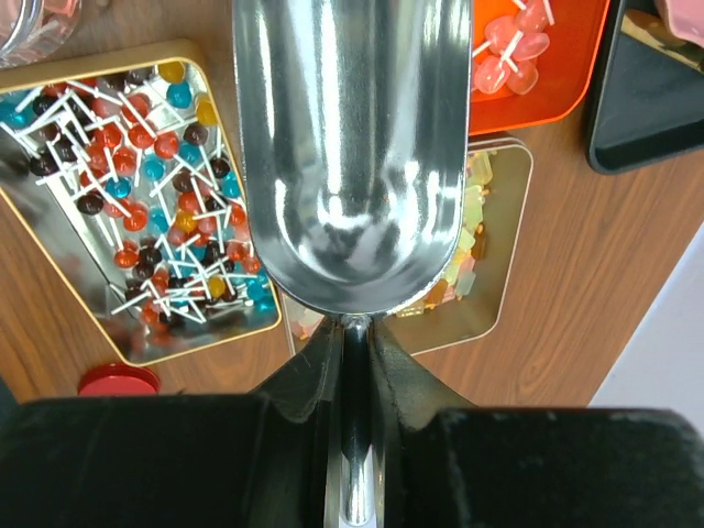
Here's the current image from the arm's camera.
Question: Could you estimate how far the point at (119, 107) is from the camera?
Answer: The point at (119, 107) sits about 242 mm away.

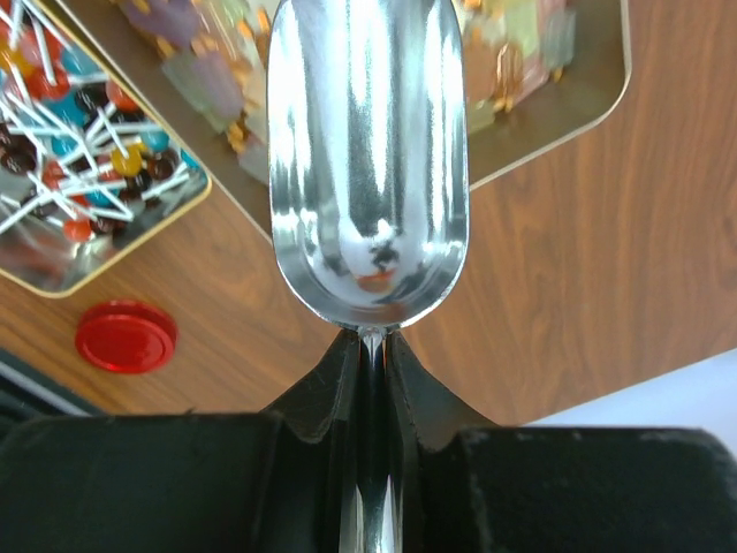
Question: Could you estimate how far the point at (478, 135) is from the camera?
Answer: The point at (478, 135) sits about 257 mm away.

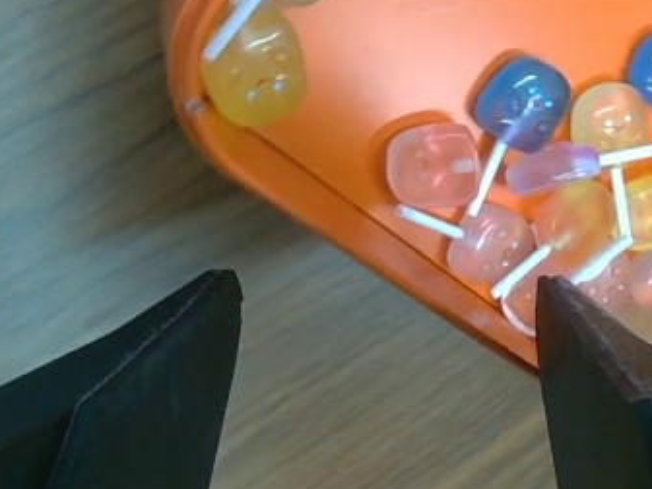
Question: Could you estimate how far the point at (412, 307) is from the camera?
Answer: The point at (412, 307) sits about 203 mm away.

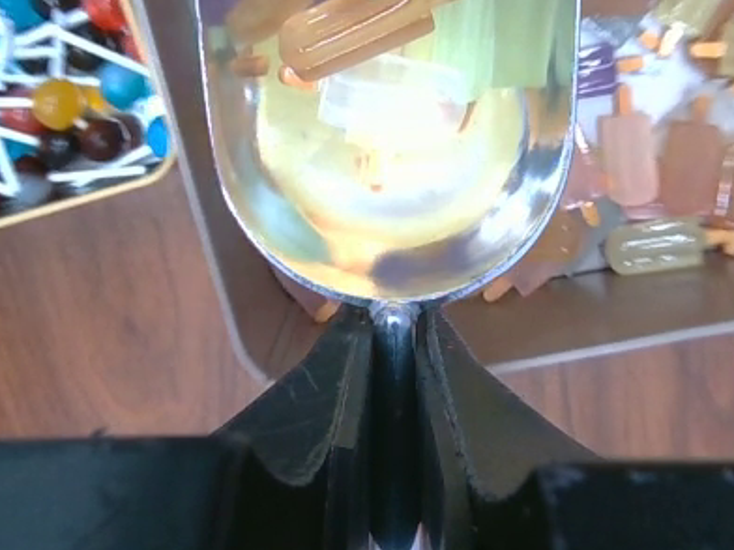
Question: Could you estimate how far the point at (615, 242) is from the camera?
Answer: The point at (615, 242) sits about 219 mm away.

